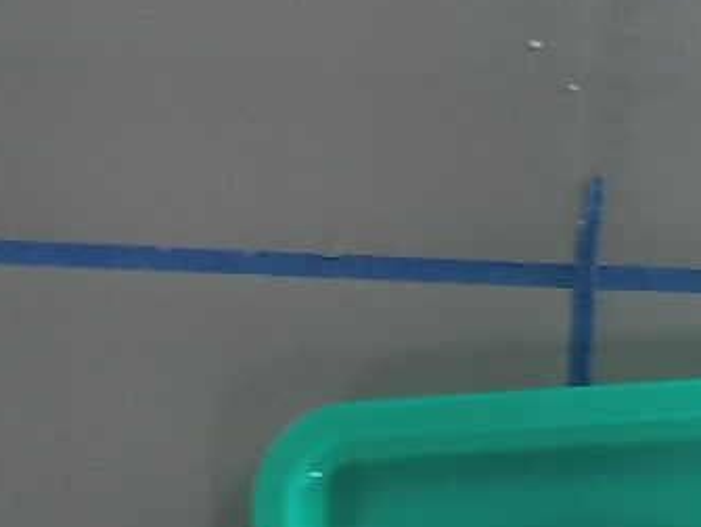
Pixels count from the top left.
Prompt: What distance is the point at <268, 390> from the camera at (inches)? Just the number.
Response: 15.0

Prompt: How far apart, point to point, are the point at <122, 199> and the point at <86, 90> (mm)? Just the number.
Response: 45

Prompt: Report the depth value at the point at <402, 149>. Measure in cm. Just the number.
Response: 39.1

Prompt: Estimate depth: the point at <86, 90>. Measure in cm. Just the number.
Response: 39.2

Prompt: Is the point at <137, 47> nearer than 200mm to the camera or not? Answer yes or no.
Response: No

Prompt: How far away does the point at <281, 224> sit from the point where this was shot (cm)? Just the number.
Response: 38.8

